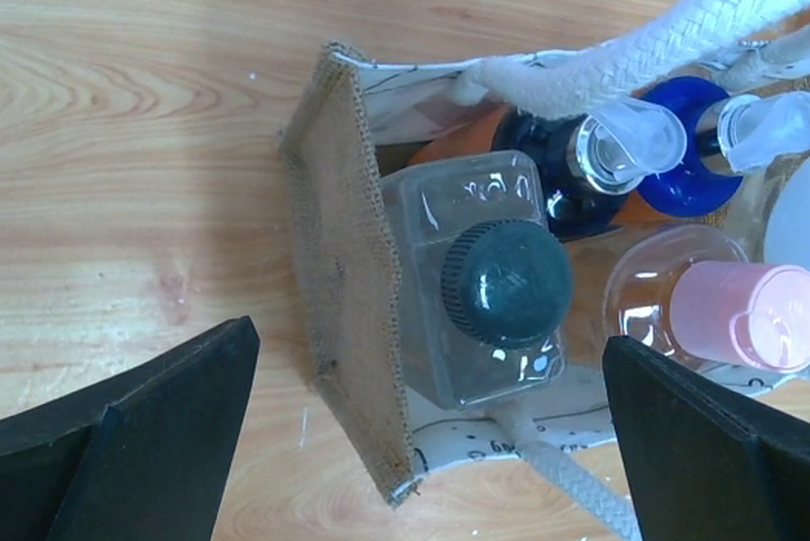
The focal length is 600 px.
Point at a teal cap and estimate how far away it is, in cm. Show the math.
Location: (505, 268)
Opposite edges: (441, 285), (572, 285)
Span in pixels = 572 - 441 = 131 px
Actual span: about 3.6 cm
Distance = focal length * actual span / span in pixels = 600 * 3.6 / 131 = 16.5 cm
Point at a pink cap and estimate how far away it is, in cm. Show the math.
Location: (735, 312)
Opposite edges: (745, 363), (751, 264)
Span in pixels = sqrt((751 - 745)^2 + (363 - 264)^2) = 99 px
Actual span: about 2.8 cm
Distance = focal length * actual span / span in pixels = 600 * 2.8 / 99 = 17.0 cm
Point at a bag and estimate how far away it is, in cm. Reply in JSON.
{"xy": [407, 430], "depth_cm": 17.7}
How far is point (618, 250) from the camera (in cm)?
20.0
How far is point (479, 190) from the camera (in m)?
0.175
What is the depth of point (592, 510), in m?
0.172
